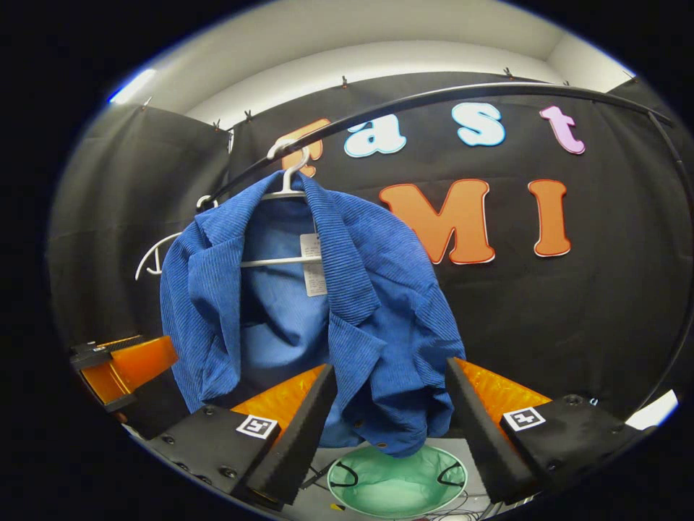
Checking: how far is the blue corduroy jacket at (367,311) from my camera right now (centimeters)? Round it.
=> 29 cm
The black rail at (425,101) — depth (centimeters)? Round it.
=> 19 cm
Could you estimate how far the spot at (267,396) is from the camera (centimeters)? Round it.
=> 10 cm
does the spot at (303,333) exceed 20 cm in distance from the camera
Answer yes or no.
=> yes
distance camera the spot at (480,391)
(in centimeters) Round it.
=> 8 cm
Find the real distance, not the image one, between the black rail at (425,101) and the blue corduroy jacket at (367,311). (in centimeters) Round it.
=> 30 cm
